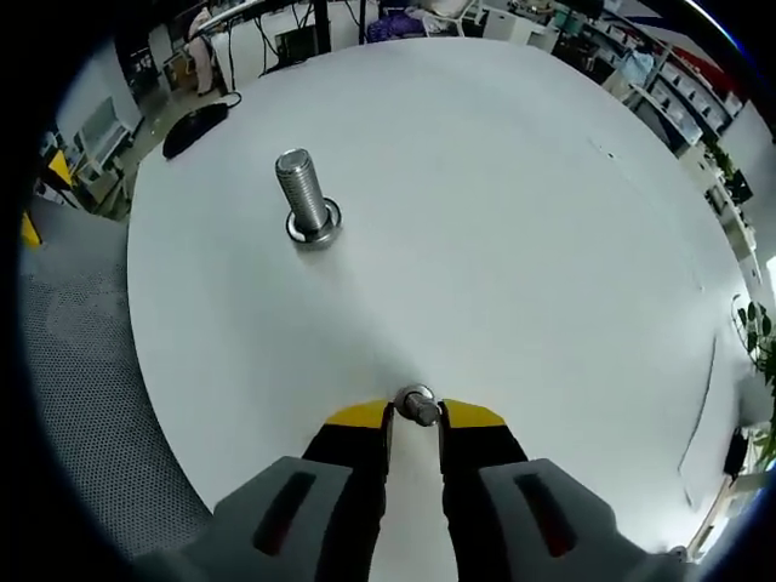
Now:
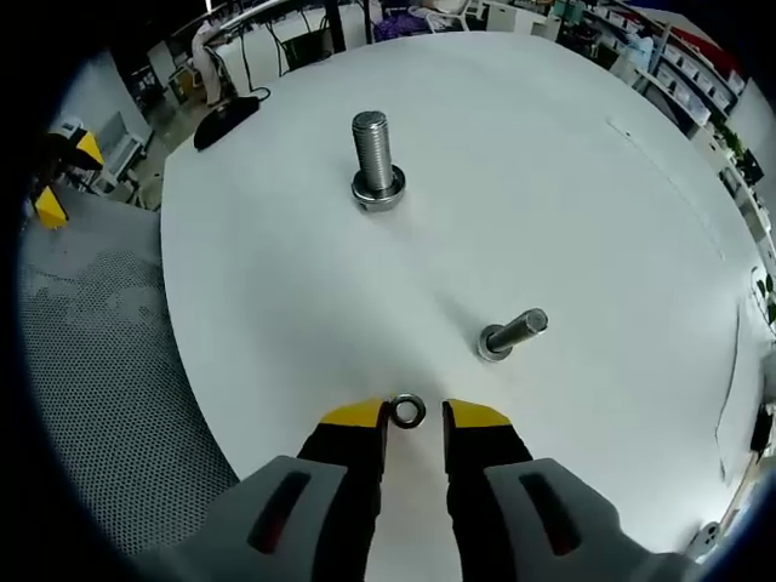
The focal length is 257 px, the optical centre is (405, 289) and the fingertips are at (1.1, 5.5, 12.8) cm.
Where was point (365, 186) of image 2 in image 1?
[298, 226]
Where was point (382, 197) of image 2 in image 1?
[316, 237]
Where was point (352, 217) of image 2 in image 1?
[290, 252]
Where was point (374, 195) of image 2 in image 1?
[307, 236]
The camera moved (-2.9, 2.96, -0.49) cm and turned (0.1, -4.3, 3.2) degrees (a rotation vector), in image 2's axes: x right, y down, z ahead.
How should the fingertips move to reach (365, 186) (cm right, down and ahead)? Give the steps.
In image 1: (298, 226)
Lens distortion: too large to triangulate
Depth by eye ≈ 15.2 cm
Right of the camera ≈ -2.6 cm
Down from the camera ≈ -6.6 cm
Offset = (right, down, depth) - fingertips = (-2.6, -6.6, 15.2) - (1.1, 5.5, 12.8) = (-3.7, -12.1, 2.4) cm
Is that point where the fingertips would close? no
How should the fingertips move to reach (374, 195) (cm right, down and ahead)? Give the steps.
In image 1: (307, 236)
Lens distortion: too large to triangulate
Depth by eye ≈ 15.2 cm
Right of the camera ≈ -2.0 cm
Down from the camera ≈ -5.9 cm
Offset = (right, down, depth) - fingertips = (-2.0, -5.9, 15.2) - (1.1, 5.5, 12.8) = (-3.1, -11.4, 2.4) cm
Is that point where the fingertips would close? no
